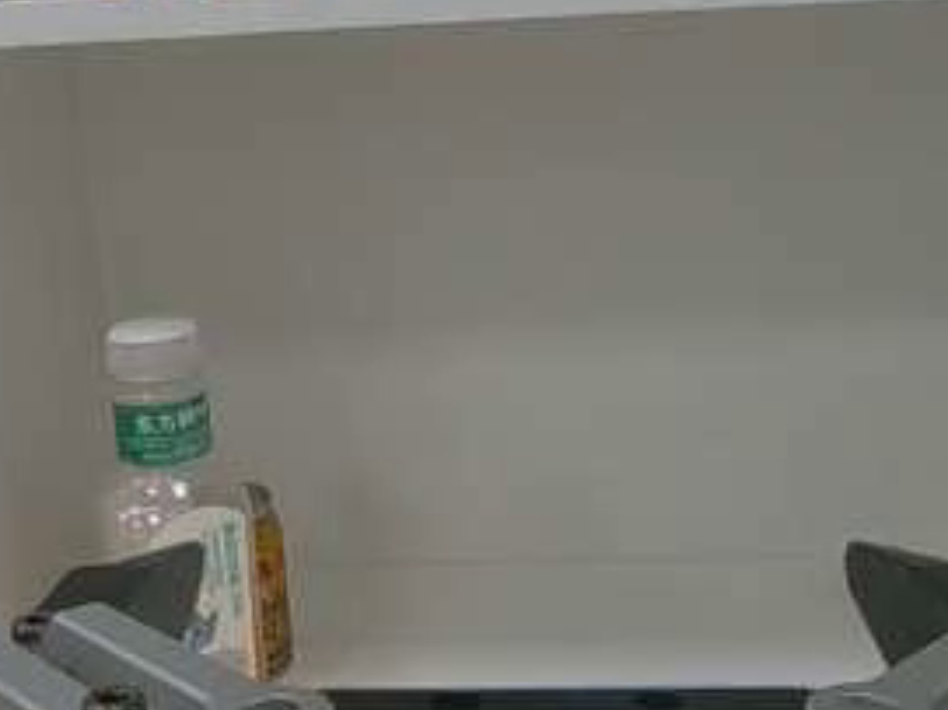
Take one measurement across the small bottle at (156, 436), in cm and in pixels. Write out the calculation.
Physical size ≈ 3.8 cm
Endpoints: (118, 436), (212, 438)
Apparent size = √((212 - 118)² + (438 - 436)²) = 94 px
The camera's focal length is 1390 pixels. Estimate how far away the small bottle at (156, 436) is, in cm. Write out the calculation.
Distance from the camera = focal length · physical size / apparent size = 1390 · 3.8 / 94 = 56.2 cm
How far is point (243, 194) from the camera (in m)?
0.739
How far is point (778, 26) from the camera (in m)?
0.569
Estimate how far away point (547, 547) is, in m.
0.767
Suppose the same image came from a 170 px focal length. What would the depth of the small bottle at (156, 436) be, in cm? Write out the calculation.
Distance from the camera = focal length · physical size / apparent size = 170 · 3.8 / 94 = 6.9 cm
